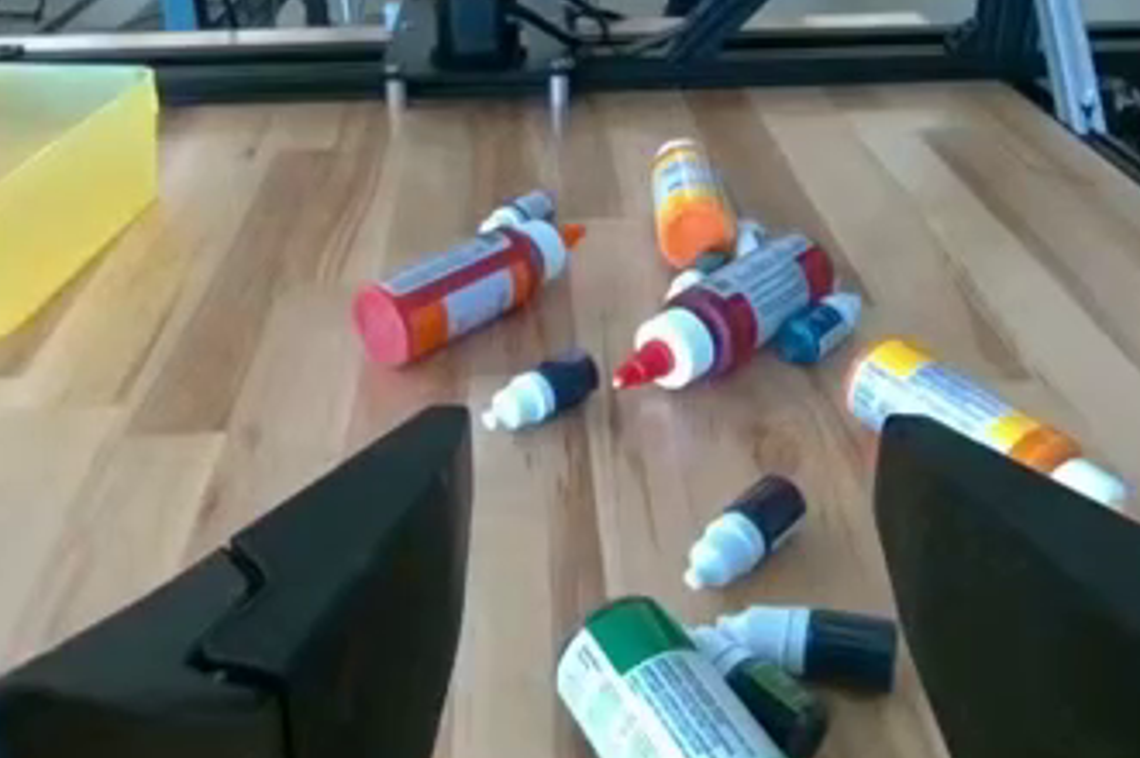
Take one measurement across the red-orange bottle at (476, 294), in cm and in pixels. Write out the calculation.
Actual span ≈ 3.4 cm
Edges: (454, 249), (491, 323)
Span in the image = √((491 - 454)² + (323 - 249)²) = 83 px
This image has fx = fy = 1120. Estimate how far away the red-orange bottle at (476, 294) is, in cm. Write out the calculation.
Distance from the camera = focal length · actual span / span in the image = 1120 · 3.4 / 83 = 45.9 cm
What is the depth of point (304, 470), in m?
0.393
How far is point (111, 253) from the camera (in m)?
0.549
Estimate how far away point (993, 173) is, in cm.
63.1
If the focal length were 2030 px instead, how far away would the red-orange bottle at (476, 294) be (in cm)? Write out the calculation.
Distance from the camera = focal length · actual span / span in the image = 2030 · 3.4 / 83 = 83.2 cm
